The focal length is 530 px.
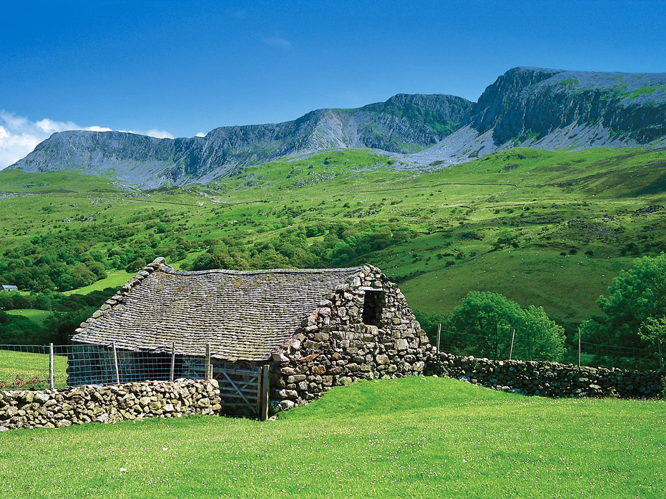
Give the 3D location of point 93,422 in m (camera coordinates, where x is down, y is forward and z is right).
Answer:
(5.30, 16.06, -7.31)

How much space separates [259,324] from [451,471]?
1254 cm

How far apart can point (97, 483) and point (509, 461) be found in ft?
27.9

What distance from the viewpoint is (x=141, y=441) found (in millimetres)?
13500

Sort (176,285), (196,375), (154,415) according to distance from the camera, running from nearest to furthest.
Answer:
(154,415) → (196,375) → (176,285)

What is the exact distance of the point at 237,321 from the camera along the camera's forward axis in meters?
22.9

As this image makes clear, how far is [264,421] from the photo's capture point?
1855 cm

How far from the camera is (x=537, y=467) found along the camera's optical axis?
37.3ft

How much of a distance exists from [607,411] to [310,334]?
1113 centimetres

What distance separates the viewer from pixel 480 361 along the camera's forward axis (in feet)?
91.1

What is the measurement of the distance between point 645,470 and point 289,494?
7.50m

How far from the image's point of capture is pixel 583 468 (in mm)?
11342

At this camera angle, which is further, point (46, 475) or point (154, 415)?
point (154, 415)

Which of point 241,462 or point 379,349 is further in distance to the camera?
point 379,349

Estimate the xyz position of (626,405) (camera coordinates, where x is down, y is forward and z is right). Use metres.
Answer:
(6.13, 21.01, 11.53)

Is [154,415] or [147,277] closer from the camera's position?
[154,415]

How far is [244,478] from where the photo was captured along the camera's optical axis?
34.1ft

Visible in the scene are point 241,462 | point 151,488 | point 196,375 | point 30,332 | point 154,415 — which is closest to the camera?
point 151,488

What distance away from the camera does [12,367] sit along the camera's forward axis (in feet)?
107

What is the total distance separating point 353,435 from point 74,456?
6792 mm

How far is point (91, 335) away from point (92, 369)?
1.57m

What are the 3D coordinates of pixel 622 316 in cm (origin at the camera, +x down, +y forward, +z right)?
(626, 4972, 2693)

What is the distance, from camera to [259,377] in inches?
765
